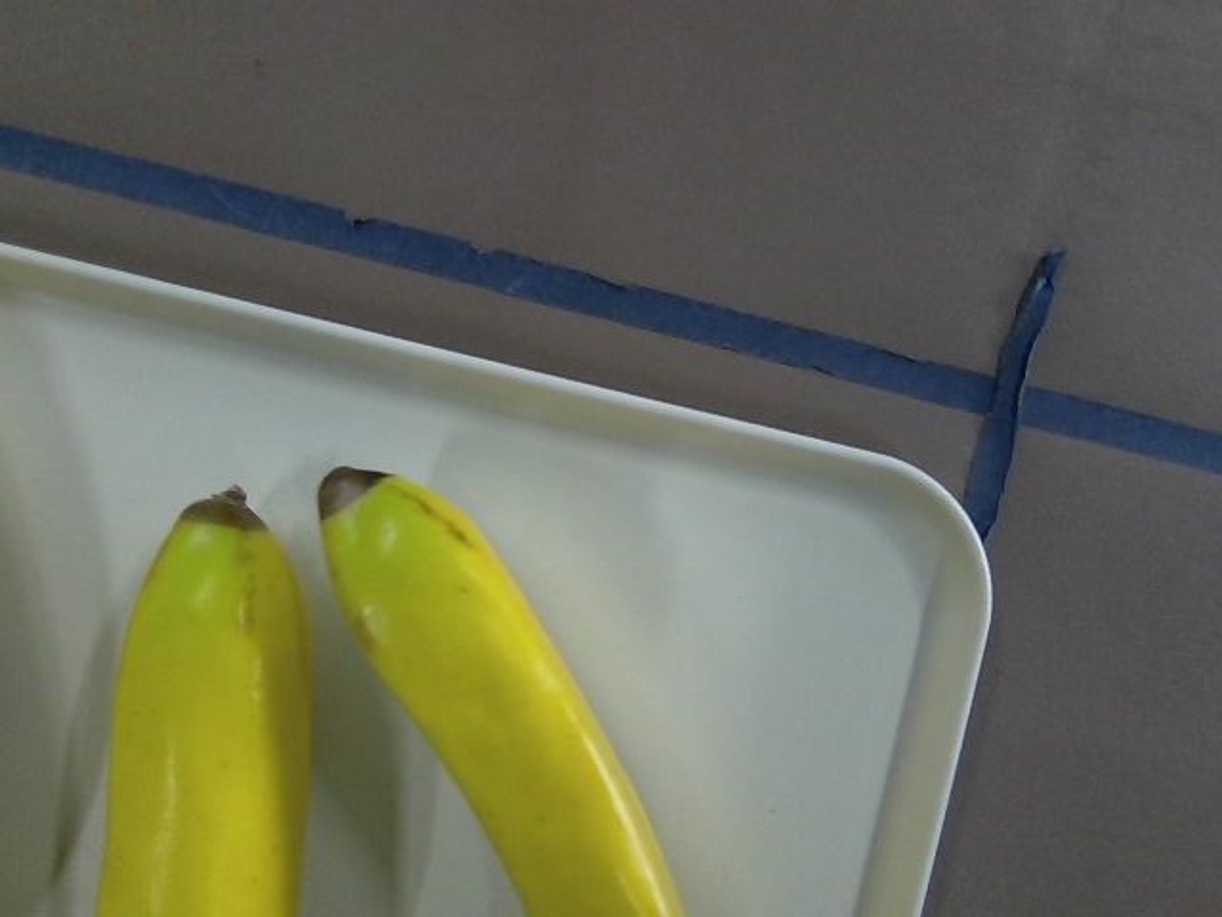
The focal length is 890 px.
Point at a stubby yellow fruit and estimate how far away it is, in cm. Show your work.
Pixel: (443, 621)
Opposite edges: (430, 740), (560, 659)
Apparent span = sqrt((560 - 430)^2 + (740 - 659)^2) = 153 px
True span ≈ 3.1 cm
Depth = focal length * true span / apparent span = 890 * 3.1 / 153 = 18.0 cm
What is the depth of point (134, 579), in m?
0.21
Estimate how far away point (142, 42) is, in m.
0.21
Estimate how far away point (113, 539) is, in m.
0.21
